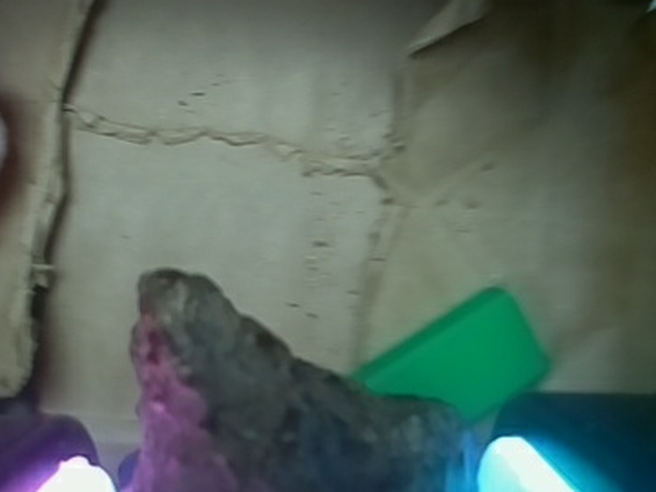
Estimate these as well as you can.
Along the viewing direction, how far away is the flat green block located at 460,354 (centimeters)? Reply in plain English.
From the lens, the flat green block located at 460,354 is about 20.3 centimeters away.

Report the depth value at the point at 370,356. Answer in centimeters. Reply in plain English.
Looking through the camera, the point at 370,356 is about 20.5 centimeters away.

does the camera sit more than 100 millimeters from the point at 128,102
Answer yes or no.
yes

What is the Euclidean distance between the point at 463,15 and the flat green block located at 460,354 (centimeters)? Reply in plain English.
As the crow flies, the point at 463,15 to the flat green block located at 460,354 is 11.4 centimeters.

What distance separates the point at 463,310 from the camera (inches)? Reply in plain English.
The range from the camera to the point at 463,310 is 8.2 inches.

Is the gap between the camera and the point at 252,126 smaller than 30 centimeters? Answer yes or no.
yes

